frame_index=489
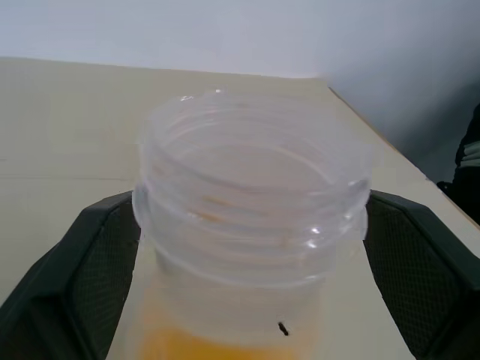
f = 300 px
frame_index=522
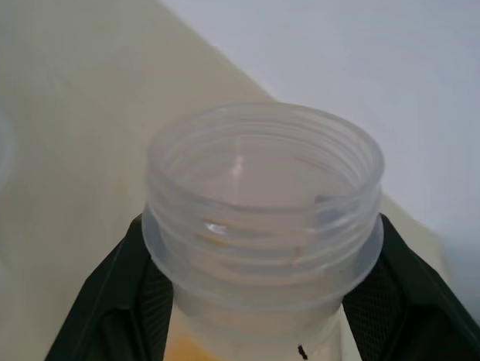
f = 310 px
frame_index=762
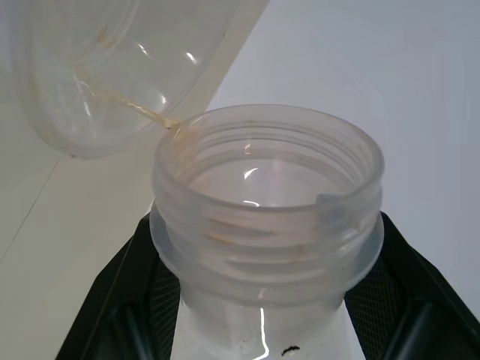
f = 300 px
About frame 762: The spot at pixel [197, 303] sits 7.6 cm from the camera.
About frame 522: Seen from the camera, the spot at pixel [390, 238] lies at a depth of 7.0 cm.
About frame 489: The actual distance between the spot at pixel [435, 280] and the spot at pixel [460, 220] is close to 26.6 cm.
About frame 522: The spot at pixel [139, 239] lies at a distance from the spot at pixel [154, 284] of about 1.0 cm.
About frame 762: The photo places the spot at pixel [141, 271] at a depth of 6.4 cm.
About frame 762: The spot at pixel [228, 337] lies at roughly 8.4 cm from the camera.
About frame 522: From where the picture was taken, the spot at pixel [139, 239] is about 6.8 cm away.
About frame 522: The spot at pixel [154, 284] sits 6.4 cm from the camera.
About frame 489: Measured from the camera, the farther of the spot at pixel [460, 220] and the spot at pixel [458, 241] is the spot at pixel [460, 220].
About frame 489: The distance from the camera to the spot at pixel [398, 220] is 7.5 cm.
